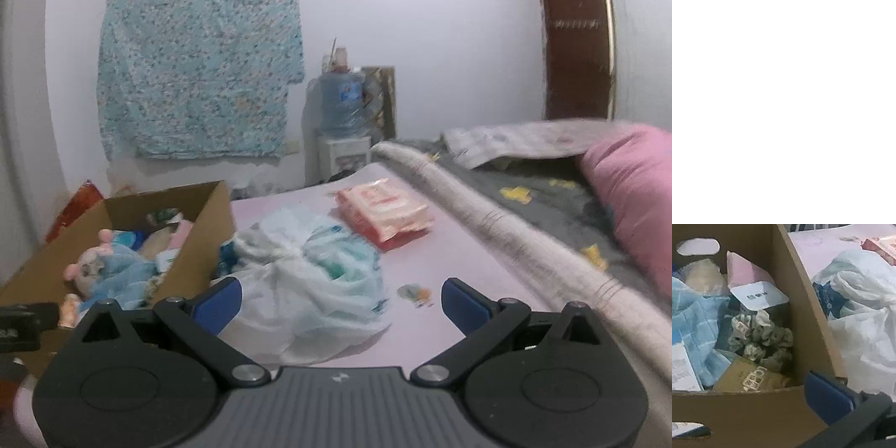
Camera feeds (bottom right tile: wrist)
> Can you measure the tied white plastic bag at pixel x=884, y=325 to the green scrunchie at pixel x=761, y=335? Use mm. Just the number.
151
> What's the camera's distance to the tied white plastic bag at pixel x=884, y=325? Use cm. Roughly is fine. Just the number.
36
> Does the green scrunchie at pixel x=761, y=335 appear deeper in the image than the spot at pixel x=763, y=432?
yes
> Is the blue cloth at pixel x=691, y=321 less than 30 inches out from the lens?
yes
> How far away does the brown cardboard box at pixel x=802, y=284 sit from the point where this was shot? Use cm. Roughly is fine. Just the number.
34
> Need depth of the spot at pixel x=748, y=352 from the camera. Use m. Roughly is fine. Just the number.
0.36
